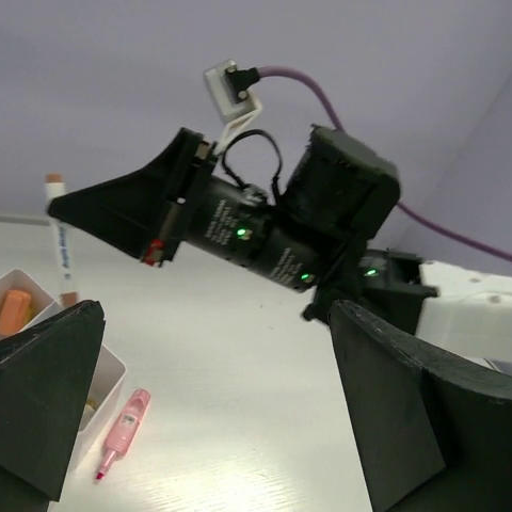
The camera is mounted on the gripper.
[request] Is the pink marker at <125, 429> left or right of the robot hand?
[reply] left
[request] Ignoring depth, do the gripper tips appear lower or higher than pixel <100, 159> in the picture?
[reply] lower
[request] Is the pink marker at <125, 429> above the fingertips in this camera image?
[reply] no
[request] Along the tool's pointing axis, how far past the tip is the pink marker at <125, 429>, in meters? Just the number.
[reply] 0.062
